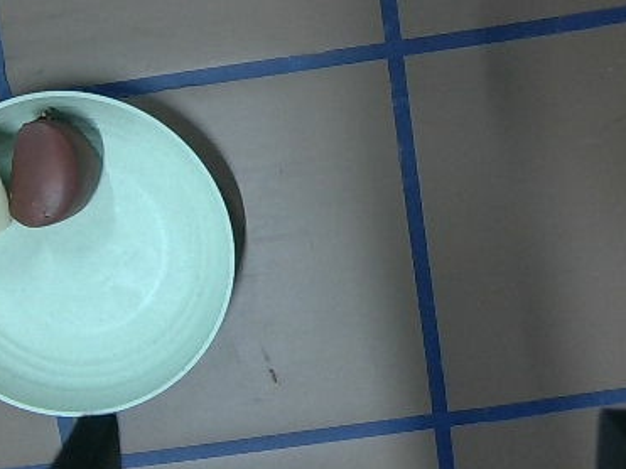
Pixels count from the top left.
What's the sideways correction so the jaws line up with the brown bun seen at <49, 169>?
155 millimeters to the left

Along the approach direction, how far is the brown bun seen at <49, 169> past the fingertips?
about 292 millimeters

